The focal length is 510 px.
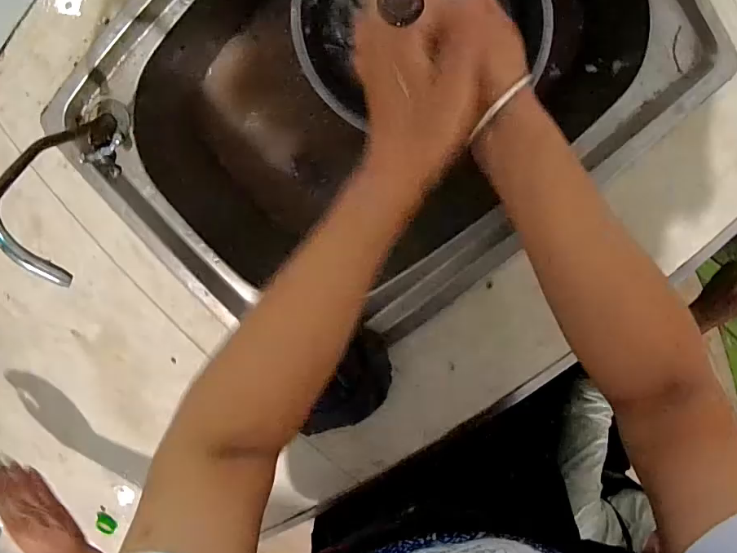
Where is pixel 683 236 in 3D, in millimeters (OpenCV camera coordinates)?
(291, -35, 399)

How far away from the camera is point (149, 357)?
0.471 meters

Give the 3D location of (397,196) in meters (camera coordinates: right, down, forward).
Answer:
(0.017, -0.046, 0.286)

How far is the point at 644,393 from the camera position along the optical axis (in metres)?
0.262

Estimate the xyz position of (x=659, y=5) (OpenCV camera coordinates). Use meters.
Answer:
(0.248, -0.230, 0.331)

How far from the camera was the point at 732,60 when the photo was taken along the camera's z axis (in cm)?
32.5

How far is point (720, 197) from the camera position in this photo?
382mm

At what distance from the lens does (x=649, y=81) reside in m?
0.360

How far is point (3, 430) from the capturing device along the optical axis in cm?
52.5

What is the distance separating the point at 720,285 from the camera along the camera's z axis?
673 millimetres

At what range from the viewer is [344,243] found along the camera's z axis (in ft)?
0.925

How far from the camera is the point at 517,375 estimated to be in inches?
18.52
